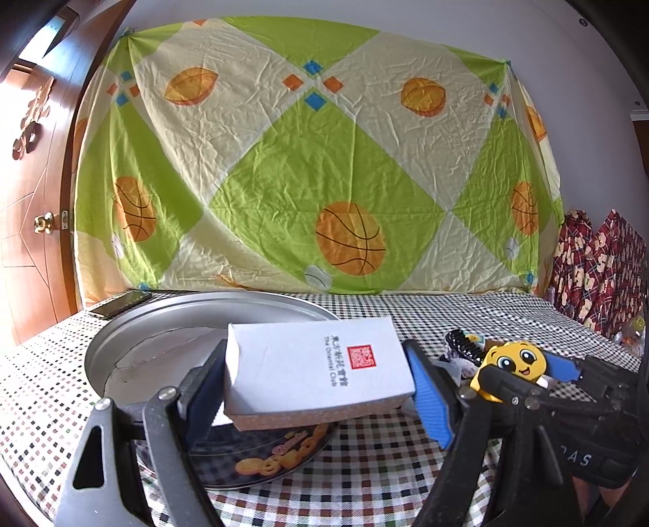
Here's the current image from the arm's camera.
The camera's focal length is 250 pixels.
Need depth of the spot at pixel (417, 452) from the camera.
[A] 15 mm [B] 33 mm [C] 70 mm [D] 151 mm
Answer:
D
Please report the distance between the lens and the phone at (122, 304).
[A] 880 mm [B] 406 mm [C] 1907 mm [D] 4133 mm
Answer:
B
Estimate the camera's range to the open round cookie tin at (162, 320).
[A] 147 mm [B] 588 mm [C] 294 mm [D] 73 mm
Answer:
C
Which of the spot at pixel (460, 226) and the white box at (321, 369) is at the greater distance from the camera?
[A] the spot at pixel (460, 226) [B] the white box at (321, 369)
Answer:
A
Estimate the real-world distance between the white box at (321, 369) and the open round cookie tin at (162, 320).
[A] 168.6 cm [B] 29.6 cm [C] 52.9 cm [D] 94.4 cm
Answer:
B
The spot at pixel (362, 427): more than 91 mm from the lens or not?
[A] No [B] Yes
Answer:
B
